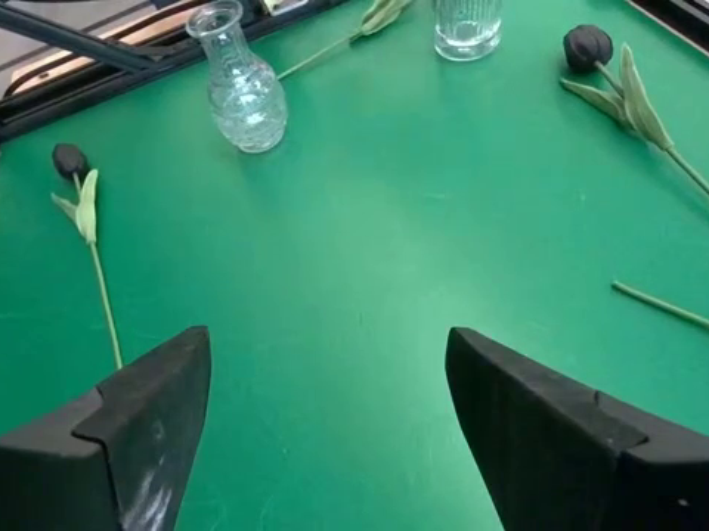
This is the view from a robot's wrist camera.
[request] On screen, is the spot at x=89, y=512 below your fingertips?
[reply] yes
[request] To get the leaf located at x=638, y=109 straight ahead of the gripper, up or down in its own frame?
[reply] up
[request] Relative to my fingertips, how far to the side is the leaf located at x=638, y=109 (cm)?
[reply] 26.9 cm right
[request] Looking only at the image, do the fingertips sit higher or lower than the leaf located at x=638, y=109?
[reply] lower
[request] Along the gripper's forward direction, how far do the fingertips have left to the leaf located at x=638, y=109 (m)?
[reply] 0.302 m
